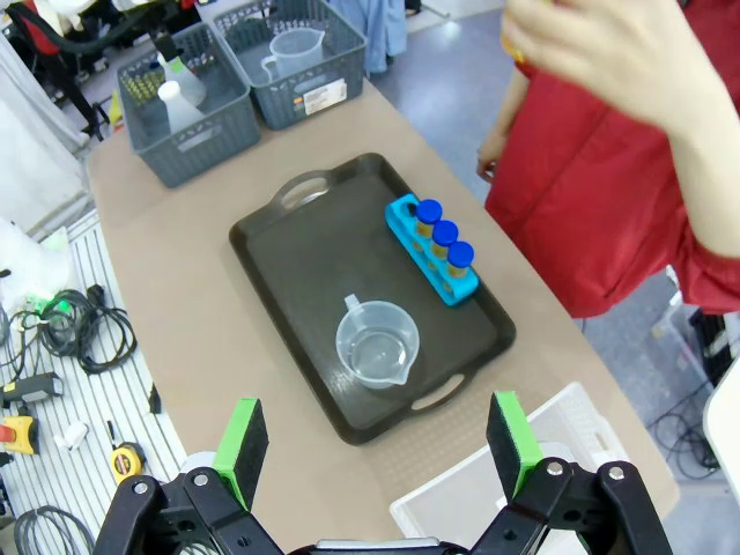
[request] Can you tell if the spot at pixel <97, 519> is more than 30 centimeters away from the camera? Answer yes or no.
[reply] Yes.
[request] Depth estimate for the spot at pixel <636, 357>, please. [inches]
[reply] 56.4 inches.
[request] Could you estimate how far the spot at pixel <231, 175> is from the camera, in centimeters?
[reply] 71.1 centimeters.
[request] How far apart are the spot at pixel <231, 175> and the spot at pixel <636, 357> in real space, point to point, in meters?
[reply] 1.576 meters.
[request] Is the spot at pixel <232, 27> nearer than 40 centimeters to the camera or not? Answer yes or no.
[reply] No.
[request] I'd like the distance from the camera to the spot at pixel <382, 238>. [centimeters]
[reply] 64.9 centimeters.
